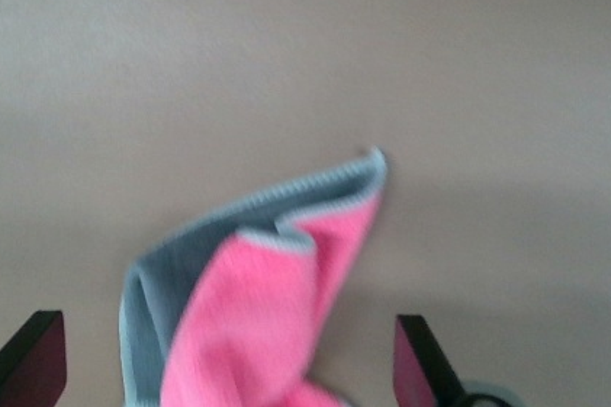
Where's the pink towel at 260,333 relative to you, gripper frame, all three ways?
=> 0.01 m right; 0.05 m down; 0.10 m forward
